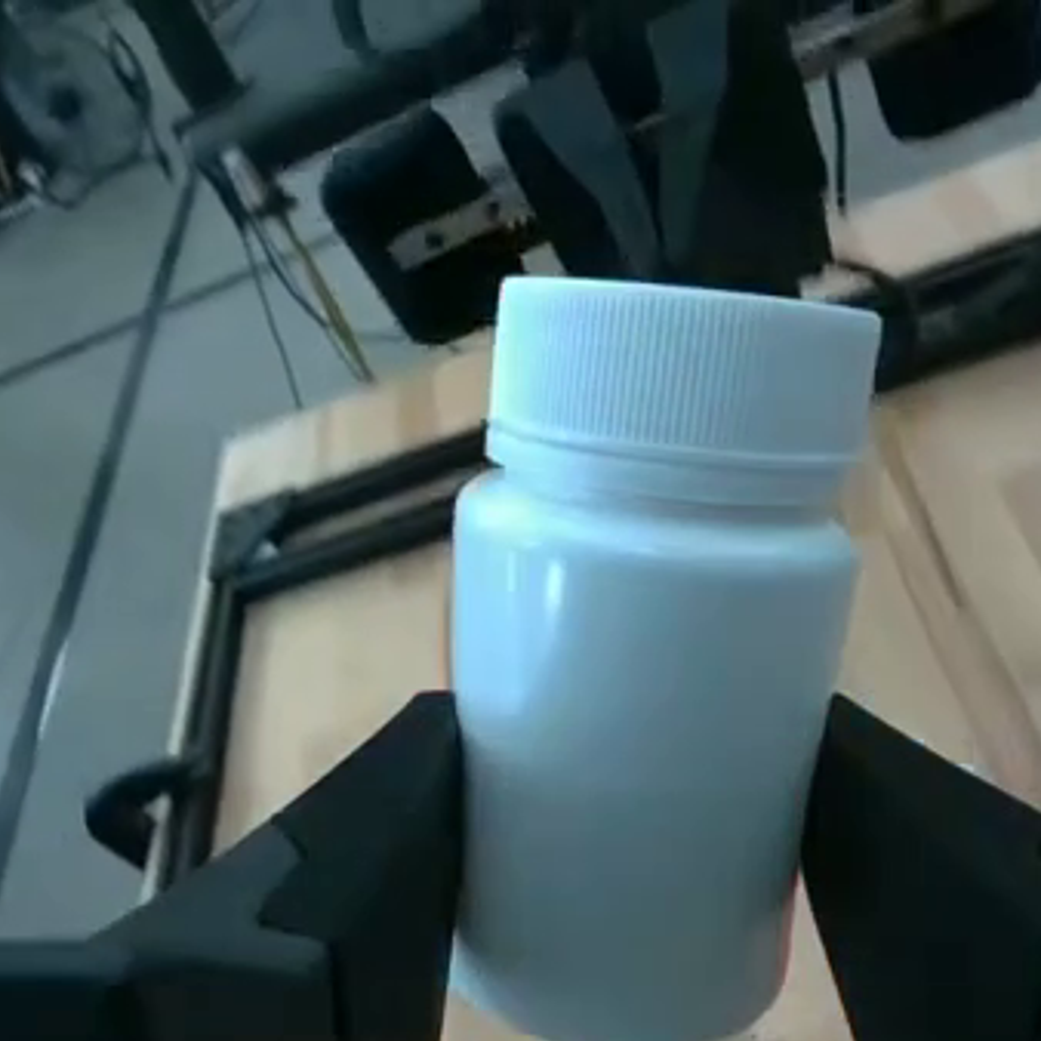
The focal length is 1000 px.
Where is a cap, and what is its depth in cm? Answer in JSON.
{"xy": [682, 364], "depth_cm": 7.8}
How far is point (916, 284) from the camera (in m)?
0.58
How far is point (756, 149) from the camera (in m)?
0.24
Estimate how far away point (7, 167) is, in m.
3.79
